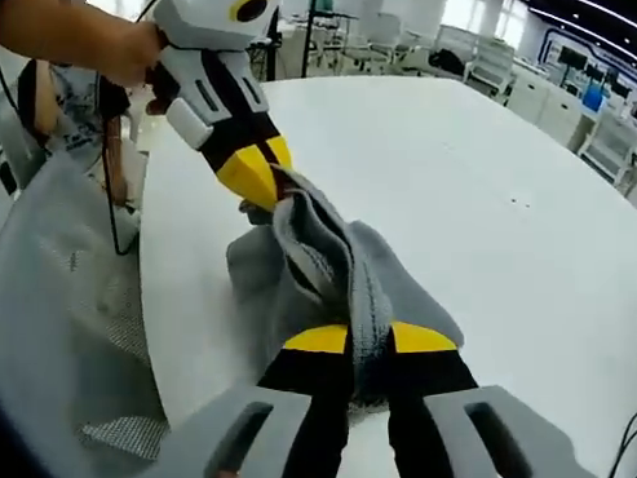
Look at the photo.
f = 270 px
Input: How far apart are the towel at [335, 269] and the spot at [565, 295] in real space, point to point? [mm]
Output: 375
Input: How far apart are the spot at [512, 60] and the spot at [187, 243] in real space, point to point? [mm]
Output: 3032
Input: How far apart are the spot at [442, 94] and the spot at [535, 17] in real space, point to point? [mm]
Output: 7455
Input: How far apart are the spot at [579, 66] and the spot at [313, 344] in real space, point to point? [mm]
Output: 6284
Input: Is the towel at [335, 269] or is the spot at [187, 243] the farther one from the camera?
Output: spot at [187, 243]
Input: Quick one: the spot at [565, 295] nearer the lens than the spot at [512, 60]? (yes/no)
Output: yes
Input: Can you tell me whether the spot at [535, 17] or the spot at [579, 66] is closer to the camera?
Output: spot at [579, 66]
